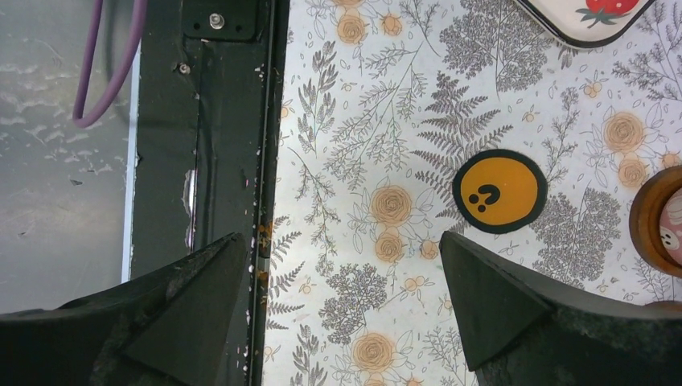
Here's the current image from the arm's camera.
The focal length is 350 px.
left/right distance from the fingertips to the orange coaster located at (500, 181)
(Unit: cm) Right 15 centimetres
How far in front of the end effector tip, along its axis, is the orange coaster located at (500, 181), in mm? 147 millimetres
